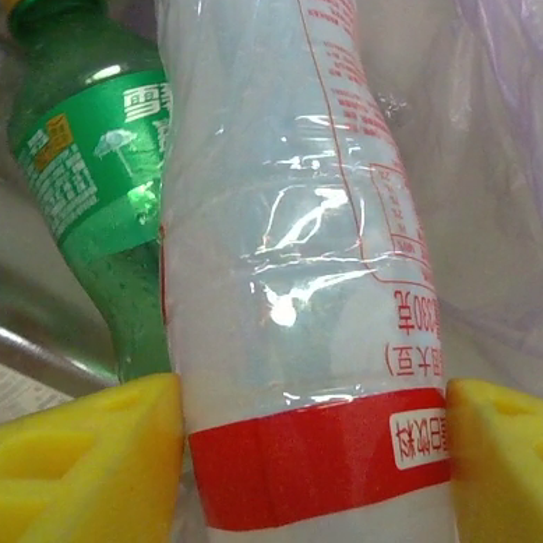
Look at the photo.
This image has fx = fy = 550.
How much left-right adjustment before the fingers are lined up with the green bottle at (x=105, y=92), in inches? It comes to 2 in to the left.
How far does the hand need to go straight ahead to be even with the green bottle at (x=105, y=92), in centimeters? The green bottle at (x=105, y=92): 6 cm.
